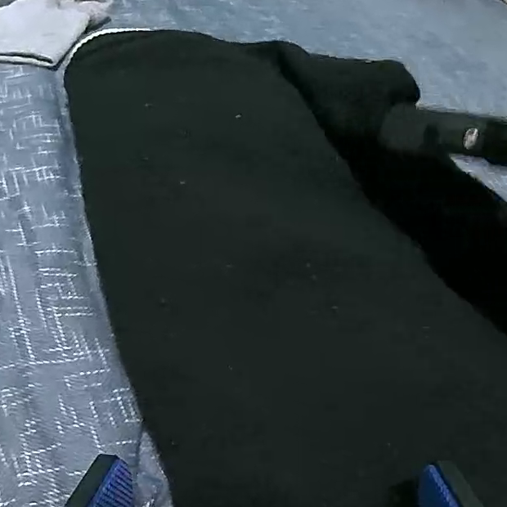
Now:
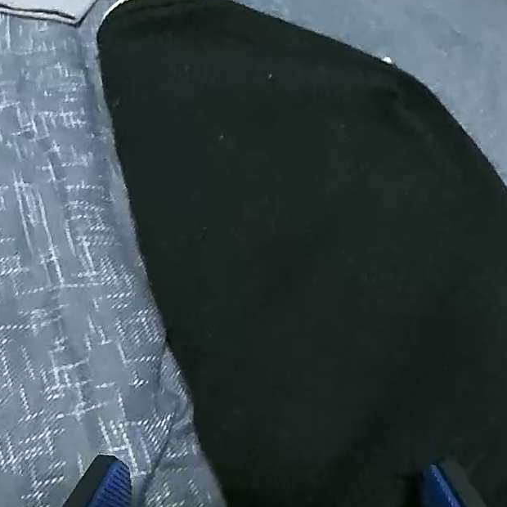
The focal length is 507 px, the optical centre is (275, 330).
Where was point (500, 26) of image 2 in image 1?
[502, 46]
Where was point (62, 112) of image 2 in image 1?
[35, 167]
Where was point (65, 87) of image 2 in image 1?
[39, 138]
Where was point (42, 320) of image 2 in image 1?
[13, 400]
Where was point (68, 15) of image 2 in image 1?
[45, 58]
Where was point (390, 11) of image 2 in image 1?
[389, 36]
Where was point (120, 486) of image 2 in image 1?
on the gripper
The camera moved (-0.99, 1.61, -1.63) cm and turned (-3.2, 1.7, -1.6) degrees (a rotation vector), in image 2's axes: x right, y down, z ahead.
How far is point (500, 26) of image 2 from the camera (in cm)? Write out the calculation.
In image 1: (502, 46)
Lens distortion: too large to triangulate
Estimated depth ≈ 66.5 cm
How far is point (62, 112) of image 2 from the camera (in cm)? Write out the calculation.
In image 1: (35, 167)
Lens distortion: too large to triangulate
Estimated depth ≈ 20.9 cm
